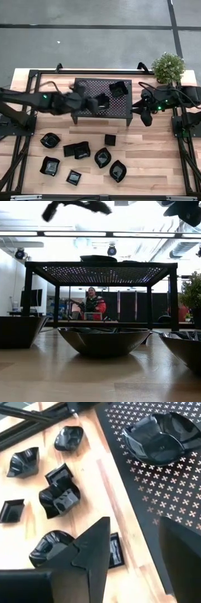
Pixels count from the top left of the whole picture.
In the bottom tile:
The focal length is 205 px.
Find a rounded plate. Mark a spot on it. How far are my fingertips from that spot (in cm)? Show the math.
Where the fingertips would meet: at (138, 524), depth ≈ 10.9 cm
Rounded plate: at (162, 435), depth ≈ 25.2 cm
Forward = object depth − fingertip depth = 25.2 − 10.9 = 14.3 cm
Right of the fingertips ≈ 4.4 cm
Down from the fingertips ≈ -8.4 cm
Straight-line distance = √(forward² + right² + down²) = √(14.3² + 4.4² + (-8.4)²) = 17.2 cm
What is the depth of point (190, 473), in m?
0.247
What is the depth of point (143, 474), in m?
0.267
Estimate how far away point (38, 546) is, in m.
0.407
